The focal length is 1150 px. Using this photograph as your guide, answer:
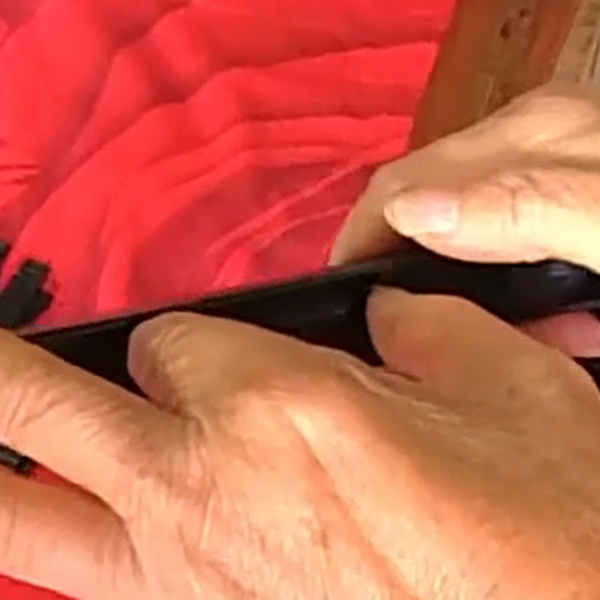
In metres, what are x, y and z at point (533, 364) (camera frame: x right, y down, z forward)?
(0.048, 0.013, 0.236)

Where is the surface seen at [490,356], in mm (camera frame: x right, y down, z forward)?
(39, 12, 239)

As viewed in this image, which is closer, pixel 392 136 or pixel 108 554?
pixel 108 554

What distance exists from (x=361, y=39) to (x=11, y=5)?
6.25 inches

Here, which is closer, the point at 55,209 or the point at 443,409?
the point at 443,409

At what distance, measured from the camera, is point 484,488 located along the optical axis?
20.6 centimetres

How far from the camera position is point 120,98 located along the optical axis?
0.465 metres

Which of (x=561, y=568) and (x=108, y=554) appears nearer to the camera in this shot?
(x=561, y=568)

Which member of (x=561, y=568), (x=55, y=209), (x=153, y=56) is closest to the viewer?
(x=561, y=568)

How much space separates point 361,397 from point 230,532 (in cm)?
3.4

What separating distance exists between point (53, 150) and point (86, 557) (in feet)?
0.865

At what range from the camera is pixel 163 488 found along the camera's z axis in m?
0.215

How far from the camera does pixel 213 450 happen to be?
0.702 feet

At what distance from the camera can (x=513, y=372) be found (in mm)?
234

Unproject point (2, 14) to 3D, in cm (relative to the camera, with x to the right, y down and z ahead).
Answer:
(-13.2, -12.6, 50.2)

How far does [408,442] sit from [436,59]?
0.964 ft

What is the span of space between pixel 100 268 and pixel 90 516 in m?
0.202

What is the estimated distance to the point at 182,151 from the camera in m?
0.445

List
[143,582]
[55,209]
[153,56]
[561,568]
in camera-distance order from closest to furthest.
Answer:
[561,568] < [143,582] < [55,209] < [153,56]

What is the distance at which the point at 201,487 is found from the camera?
21.3 cm

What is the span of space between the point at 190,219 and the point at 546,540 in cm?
25.2

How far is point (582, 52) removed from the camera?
0.496 metres

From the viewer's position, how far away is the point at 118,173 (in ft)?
1.447
